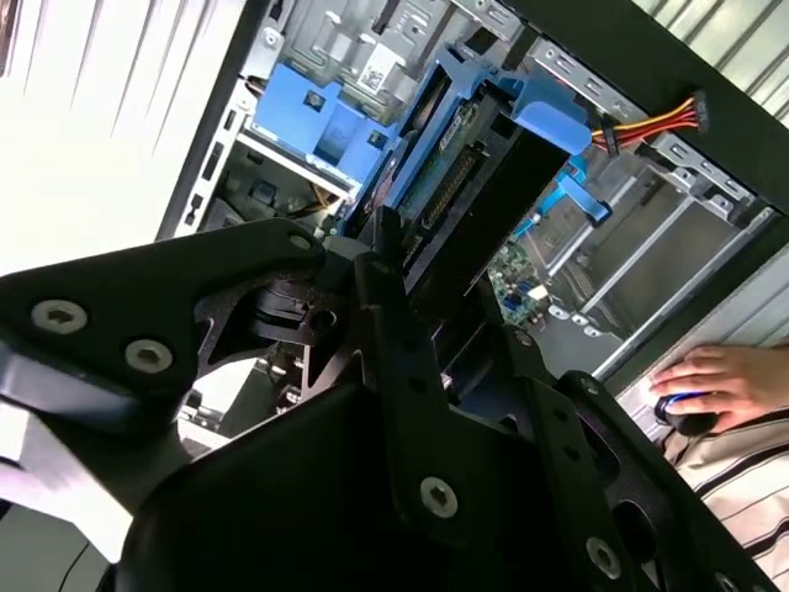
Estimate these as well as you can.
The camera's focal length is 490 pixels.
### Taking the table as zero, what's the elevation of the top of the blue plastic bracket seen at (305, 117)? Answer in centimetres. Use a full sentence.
The top of the blue plastic bracket seen at (305, 117) is 17.2 cm above the table.

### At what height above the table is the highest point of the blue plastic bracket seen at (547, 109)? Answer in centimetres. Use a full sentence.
Measured up from the table, the highest point of the blue plastic bracket seen at (547, 109) is at 35.0 cm.

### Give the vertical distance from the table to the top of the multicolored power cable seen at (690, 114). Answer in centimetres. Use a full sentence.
The top of the multicolored power cable seen at (690, 114) is 19.0 cm above the table.

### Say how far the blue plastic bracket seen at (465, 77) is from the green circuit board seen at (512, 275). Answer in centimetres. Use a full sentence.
The estimated distance from the green circuit board seen at (512, 275) to the blue plastic bracket seen at (465, 77) is 38.0 cm.

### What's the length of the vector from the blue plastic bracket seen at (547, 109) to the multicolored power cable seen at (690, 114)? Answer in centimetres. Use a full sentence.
The estimated distance from the multicolored power cable seen at (690, 114) to the blue plastic bracket seen at (547, 109) is 21.1 cm.

